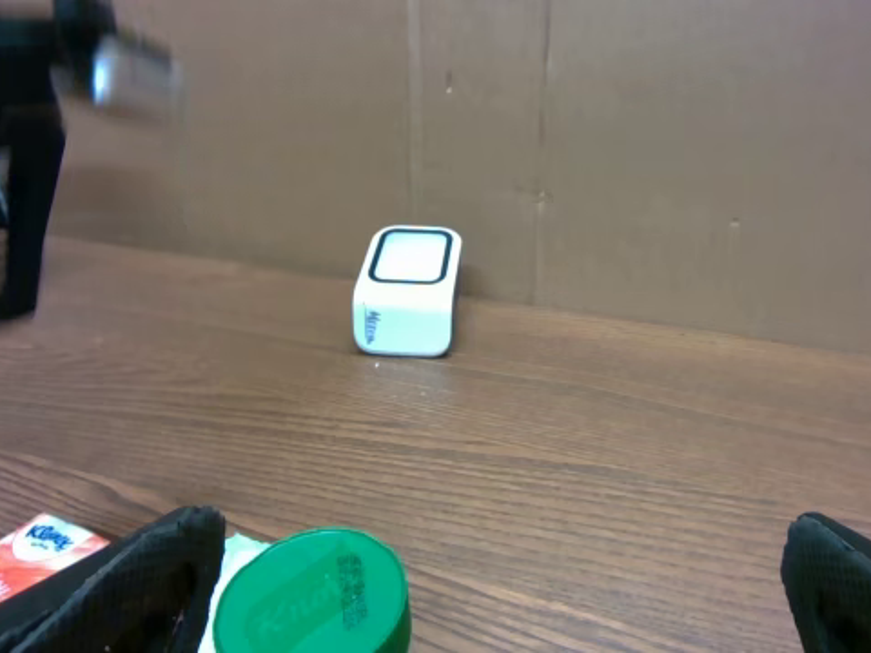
Q1. Which of the jar lid at (318, 597) or the orange packet at (48, 545) would a right-to-left scan of the image pass over second?
A1. The orange packet

Q2. Horizontally in the camera view, the space between the jar lid at (318, 597) and the orange packet at (48, 545) lies on which side of the orange packet at (48, 545), right or left?
A2. Right

